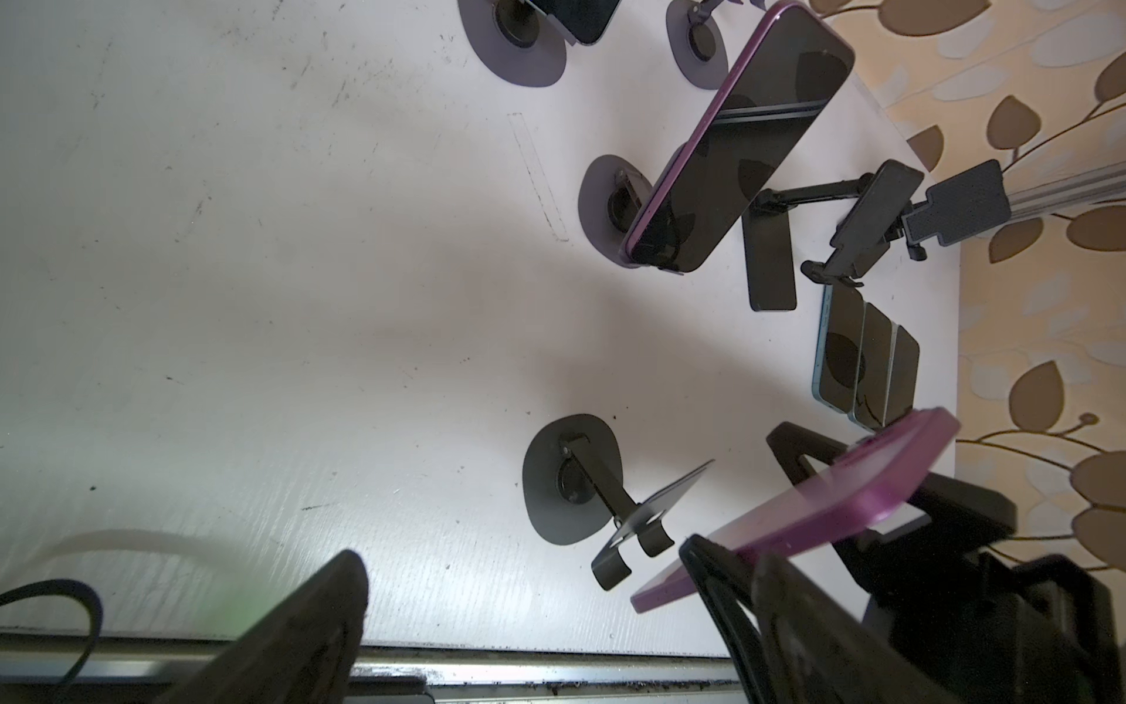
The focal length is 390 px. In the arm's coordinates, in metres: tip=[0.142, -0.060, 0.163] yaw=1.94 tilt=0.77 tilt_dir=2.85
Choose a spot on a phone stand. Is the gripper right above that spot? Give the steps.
Phone stand: at (573, 482)
Spot straight below the gripper: (417, 473)
Gap right in the image ≈ 0.103 m
Gap up in the image ≈ -0.014 m
Image right, in the arm's axes = (cos(yaw), sin(yaw)) = (cos(1.94), sin(1.94)) = (-0.361, 0.933)
Image up, in the arm's axes = (-sin(yaw), cos(yaw)) = (-0.933, -0.361)
Move = gap right · image right + gap up · image up = 0.103 · (-0.361, 0.933) + (-0.014) · (-0.933, -0.361) = (-0.024, 0.101) m
Target = tip + move = (0.142, -0.060) + (-0.024, 0.101) = (0.118, 0.041) m
Length of the move = √((-0.024)² + 0.101²) = 0.104 m
Lined up (within 0.02 m)? 0.104 ≥ 0.02, so no
